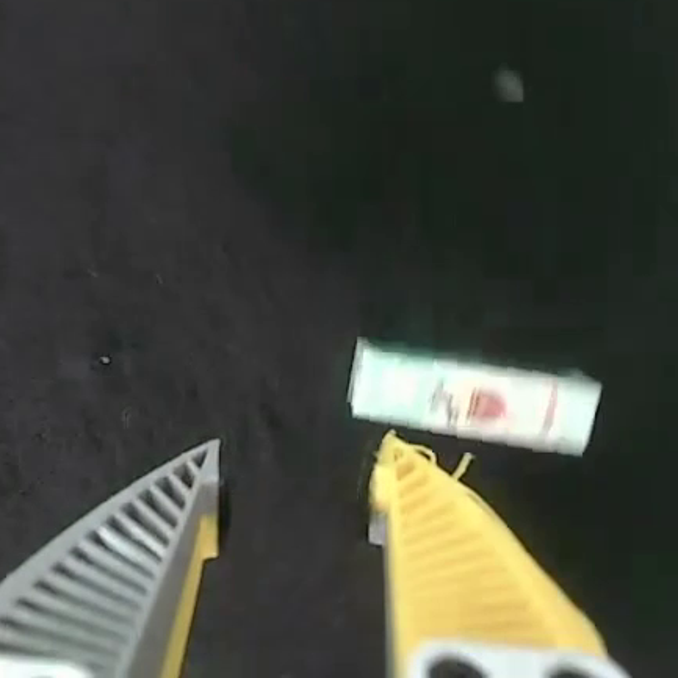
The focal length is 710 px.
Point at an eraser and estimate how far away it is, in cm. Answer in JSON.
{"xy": [473, 395], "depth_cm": 20.0}
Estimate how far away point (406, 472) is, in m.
0.112
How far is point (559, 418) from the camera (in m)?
0.201
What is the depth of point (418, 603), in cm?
8.4
